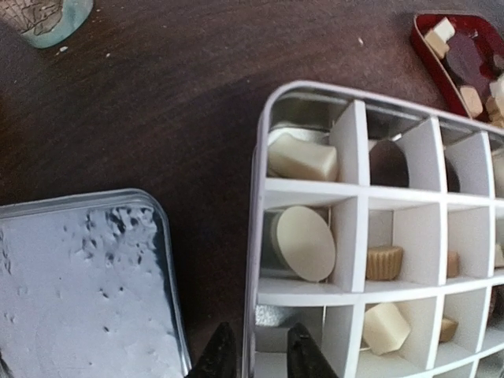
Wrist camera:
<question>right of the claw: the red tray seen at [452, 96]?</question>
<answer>yes</answer>
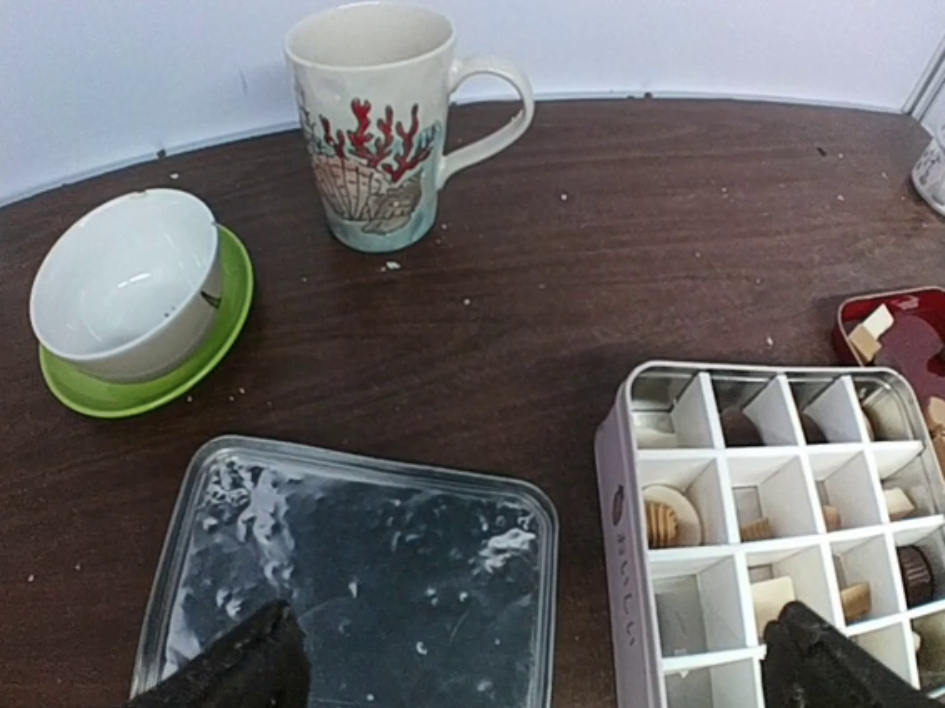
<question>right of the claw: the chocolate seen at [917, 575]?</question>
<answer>yes</answer>
